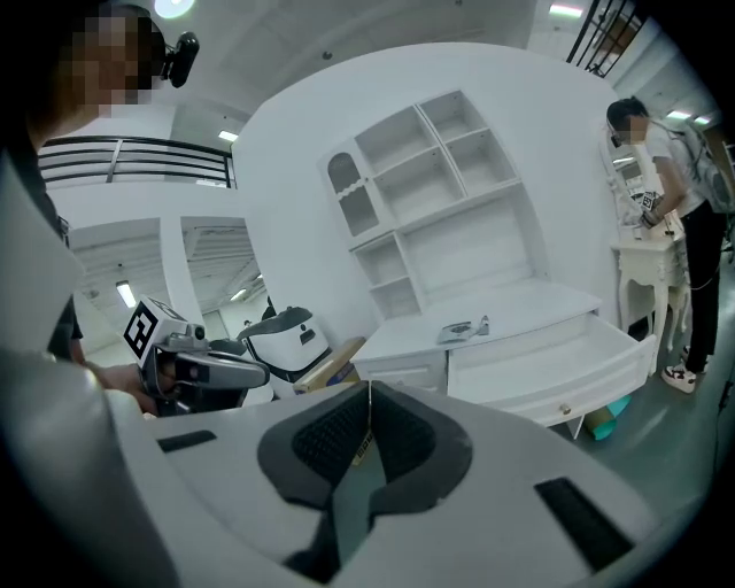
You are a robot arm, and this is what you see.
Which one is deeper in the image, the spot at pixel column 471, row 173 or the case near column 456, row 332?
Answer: spot at pixel column 471, row 173
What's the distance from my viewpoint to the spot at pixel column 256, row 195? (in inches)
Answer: 64.7
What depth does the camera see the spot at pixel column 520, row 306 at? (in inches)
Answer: 22.6
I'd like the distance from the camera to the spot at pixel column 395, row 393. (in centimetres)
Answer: 8.8
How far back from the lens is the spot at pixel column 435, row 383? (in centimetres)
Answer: 61.3
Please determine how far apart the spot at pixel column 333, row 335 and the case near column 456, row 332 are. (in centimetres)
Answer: 120.2
